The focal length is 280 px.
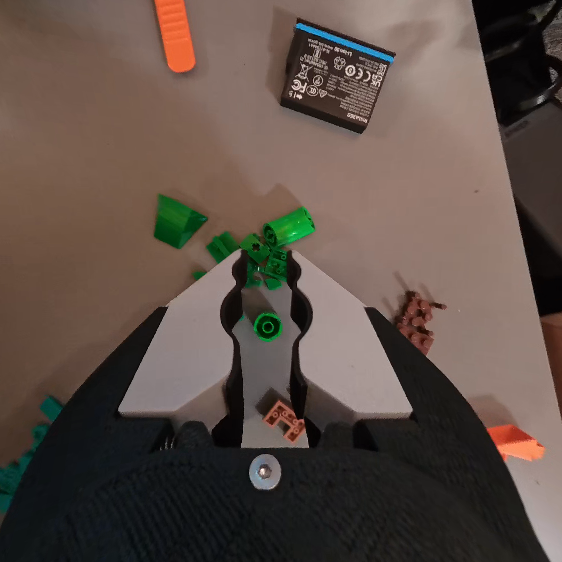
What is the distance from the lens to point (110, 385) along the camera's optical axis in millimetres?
68

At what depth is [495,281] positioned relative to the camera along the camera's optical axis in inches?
6.89

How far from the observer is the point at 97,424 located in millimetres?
60

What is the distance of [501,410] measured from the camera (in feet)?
0.592

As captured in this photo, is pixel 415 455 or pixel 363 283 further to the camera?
pixel 363 283

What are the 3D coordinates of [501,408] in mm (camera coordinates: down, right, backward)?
(78, 135, -180)

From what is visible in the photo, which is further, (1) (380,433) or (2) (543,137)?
(2) (543,137)

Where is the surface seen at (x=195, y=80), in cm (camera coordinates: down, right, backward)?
(-11.6, -4.9, -15.7)

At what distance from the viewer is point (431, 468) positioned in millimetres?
56

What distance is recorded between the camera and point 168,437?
0.061m

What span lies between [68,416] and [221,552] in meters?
0.045

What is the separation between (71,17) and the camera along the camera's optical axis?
0.150m

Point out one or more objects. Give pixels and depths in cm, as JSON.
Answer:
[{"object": "green cylinder", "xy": [289, 225], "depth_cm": 15.2}, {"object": "orange brick separator", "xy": [171, 9], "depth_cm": 14.7}, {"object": "black battery", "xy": [336, 76], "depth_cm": 15.1}, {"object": "green wedge", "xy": [176, 220], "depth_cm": 15.3}]

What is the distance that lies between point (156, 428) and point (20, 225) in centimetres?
17.1

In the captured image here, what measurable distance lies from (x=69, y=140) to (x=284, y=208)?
13.0cm

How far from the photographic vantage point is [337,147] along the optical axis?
0.165 metres

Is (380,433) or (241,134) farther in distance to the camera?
(241,134)

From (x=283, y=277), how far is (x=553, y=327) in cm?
18.3
